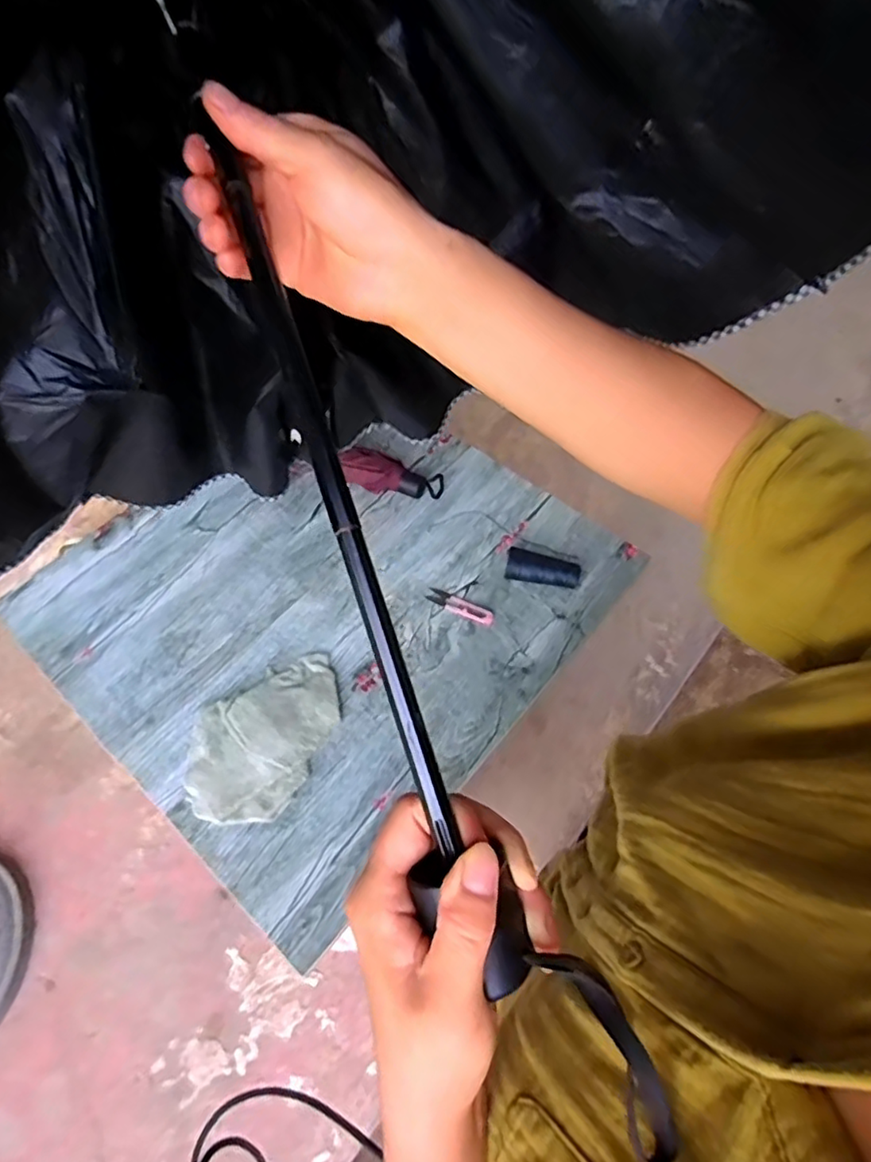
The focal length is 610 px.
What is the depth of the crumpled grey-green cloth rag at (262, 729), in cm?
76.7
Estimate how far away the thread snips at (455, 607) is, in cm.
86.2
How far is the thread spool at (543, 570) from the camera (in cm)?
87.2
